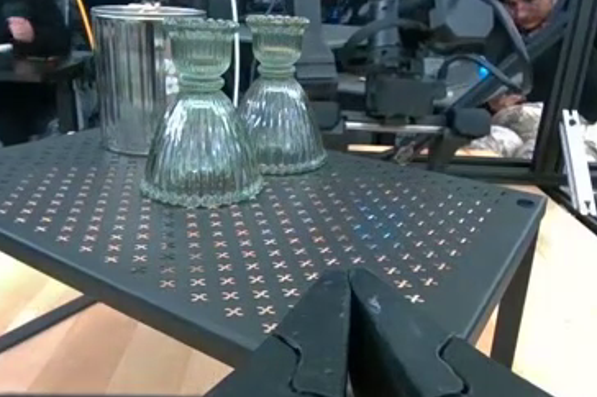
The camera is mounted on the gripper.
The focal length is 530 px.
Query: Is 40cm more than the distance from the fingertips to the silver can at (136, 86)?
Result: yes
